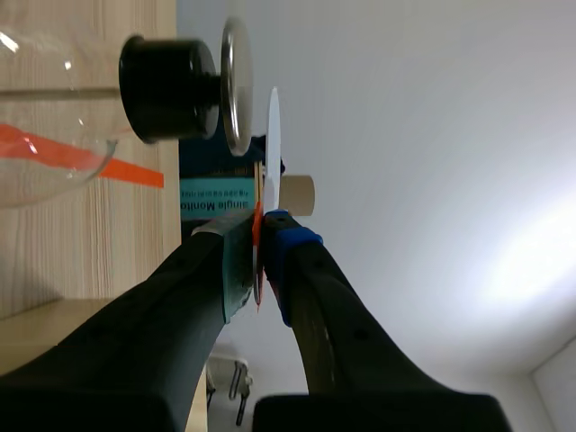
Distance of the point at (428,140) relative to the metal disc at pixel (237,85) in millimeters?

1063 mm

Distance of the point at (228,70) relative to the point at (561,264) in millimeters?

1773 mm

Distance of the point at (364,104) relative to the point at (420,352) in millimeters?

1621 mm

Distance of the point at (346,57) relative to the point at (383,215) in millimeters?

582 mm

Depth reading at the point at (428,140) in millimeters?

1073 mm

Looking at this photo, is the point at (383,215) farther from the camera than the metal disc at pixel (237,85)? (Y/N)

Y

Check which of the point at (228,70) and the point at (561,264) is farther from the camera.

the point at (561,264)

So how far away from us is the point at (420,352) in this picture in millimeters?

2041 mm

